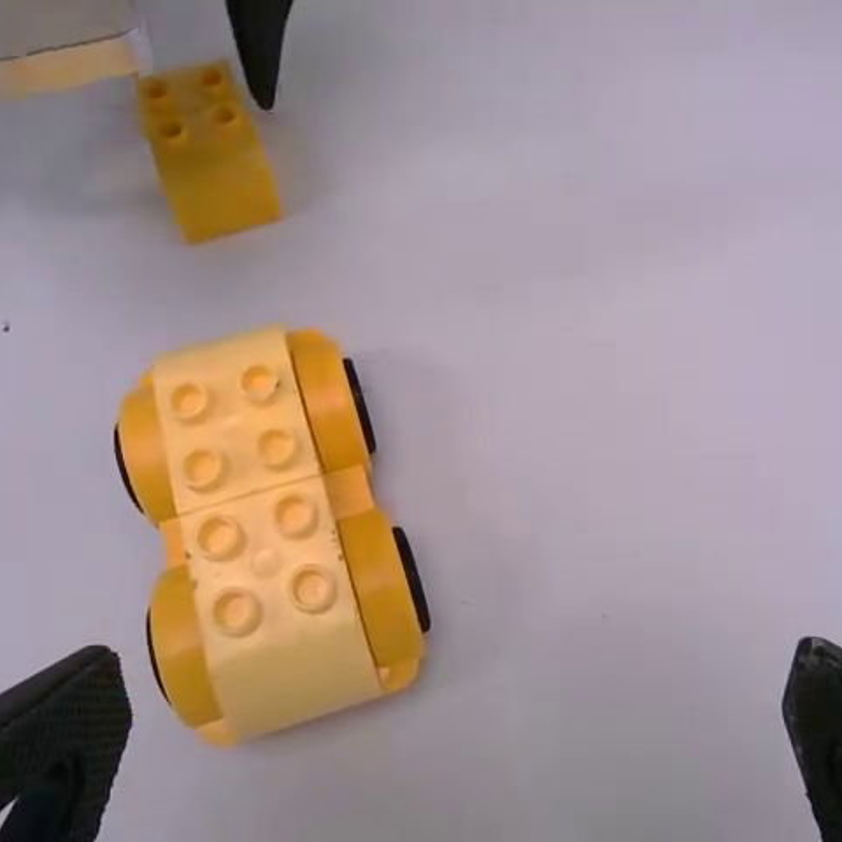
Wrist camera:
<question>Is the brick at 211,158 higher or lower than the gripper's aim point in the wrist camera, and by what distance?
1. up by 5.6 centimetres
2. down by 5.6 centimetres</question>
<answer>1. up by 5.6 centimetres</answer>
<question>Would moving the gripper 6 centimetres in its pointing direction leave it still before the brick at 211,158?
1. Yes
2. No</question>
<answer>1. Yes</answer>
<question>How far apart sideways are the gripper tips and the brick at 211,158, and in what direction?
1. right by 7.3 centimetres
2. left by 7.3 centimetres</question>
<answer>2. left by 7.3 centimetres</answer>
